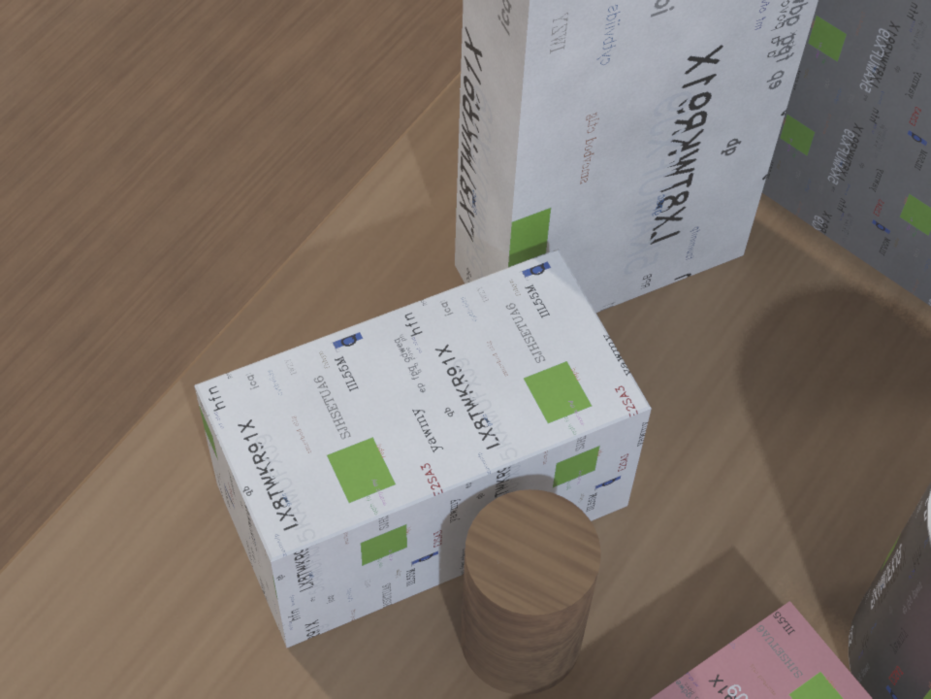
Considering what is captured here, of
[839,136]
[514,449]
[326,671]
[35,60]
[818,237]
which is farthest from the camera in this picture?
[35,60]

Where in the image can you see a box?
(418, 439)

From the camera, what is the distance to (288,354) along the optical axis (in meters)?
0.534

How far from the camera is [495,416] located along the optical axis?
52.5 centimetres

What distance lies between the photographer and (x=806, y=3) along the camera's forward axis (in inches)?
20.47

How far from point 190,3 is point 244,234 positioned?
0.261 m

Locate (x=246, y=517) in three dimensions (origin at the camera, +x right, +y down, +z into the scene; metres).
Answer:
(-0.067, 0.051, 0.523)

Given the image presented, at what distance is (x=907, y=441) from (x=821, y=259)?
80 millimetres

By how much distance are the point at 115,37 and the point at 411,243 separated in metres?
0.971

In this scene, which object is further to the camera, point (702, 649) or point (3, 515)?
point (3, 515)

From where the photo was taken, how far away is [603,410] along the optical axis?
0.526m

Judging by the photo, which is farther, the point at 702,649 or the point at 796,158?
the point at 796,158

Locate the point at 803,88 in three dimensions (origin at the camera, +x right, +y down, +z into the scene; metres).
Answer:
(0.118, -0.091, 0.599)

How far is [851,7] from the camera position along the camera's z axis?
555mm

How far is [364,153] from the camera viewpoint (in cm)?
147.7

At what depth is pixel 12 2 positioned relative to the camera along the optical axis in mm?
1554

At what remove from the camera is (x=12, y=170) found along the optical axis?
4.787ft
